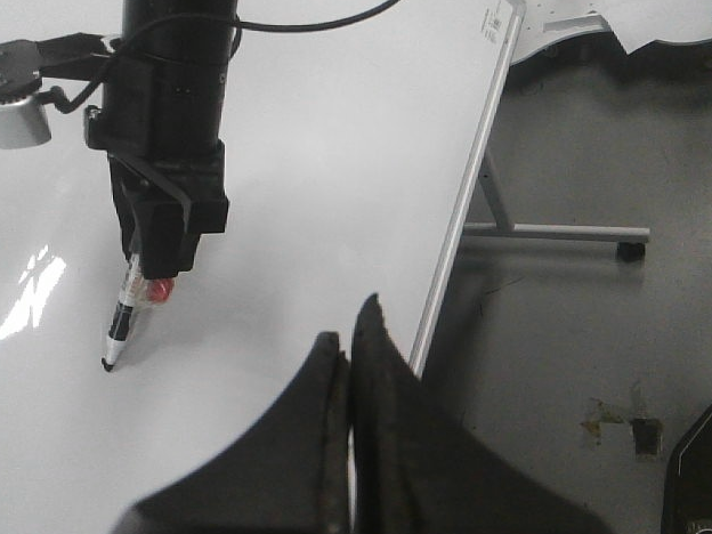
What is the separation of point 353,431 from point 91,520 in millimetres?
346

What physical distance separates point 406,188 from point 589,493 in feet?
2.533

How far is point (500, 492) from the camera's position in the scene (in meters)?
0.072

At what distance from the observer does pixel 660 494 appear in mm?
989

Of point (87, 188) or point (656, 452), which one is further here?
point (656, 452)

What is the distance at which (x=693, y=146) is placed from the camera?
1327mm

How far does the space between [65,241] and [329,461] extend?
0.378 metres

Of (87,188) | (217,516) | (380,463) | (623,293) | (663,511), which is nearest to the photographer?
(217,516)

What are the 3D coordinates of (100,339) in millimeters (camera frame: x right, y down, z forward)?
(-179, 51, 398)

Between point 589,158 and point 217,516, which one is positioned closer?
point 217,516

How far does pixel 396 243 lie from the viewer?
0.547m

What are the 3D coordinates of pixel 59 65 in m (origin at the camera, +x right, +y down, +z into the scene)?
(-0.139, -0.095, 0.261)

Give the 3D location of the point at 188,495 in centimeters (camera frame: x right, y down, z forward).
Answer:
(-1.9, 2.6, 6.6)

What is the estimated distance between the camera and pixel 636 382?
1.109m

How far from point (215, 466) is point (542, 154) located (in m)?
1.547

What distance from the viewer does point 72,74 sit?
0.269 meters

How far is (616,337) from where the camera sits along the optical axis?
1.171m

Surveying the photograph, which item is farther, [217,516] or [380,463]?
[380,463]

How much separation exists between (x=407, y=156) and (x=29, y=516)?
432 mm

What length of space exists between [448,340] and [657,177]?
62.6 centimetres

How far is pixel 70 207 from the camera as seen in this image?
402 millimetres

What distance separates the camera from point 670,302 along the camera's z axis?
1.167m

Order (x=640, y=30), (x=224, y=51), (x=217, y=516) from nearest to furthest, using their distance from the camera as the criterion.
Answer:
(x=217, y=516) → (x=224, y=51) → (x=640, y=30)
